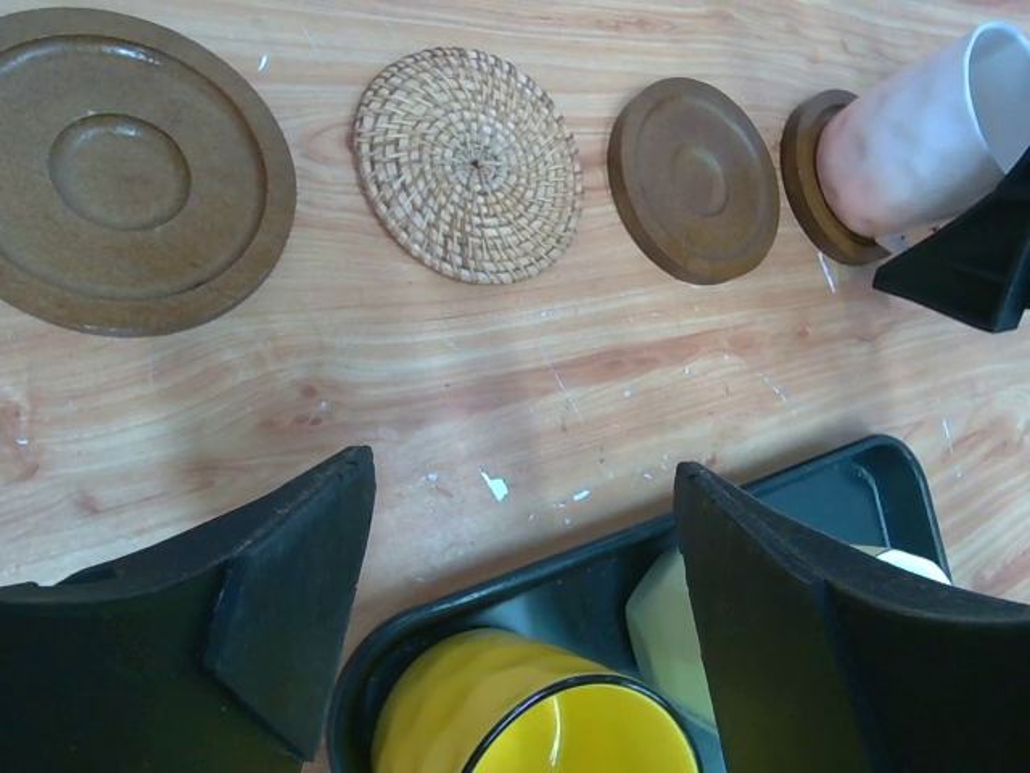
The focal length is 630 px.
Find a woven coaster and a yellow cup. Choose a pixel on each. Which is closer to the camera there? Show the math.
Woven coaster: pixel (470, 173), depth: about 27.0 cm
Yellow cup: pixel (494, 701), depth: about 17.5 cm
Compare the depths: 17.5 < 27.0
Answer: yellow cup
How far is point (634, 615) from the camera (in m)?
0.274
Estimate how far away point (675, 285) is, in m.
0.323
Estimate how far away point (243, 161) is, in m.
0.225
